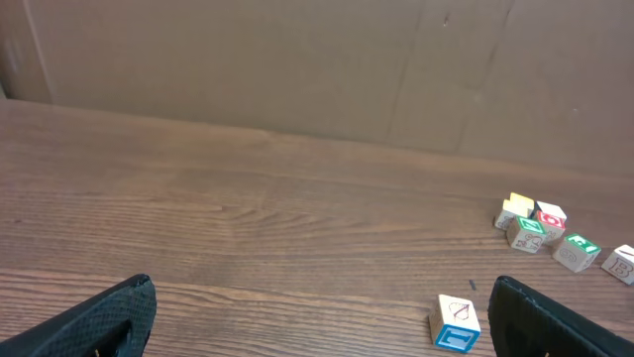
- end effector approach distance the pale block at (576,253) (cm): 22.9
- end effector approach distance the white block at (454,325) (cm): 10.9
- the white block at (454,325) left or right of hand: right
- hand-cam up/down offset from the gripper axis to the white block at (454,325) (cm; use signs: + is up): -14.6
- the pale block at (576,253) left-right offset from the jaws (cm; count right as positive): 30.4
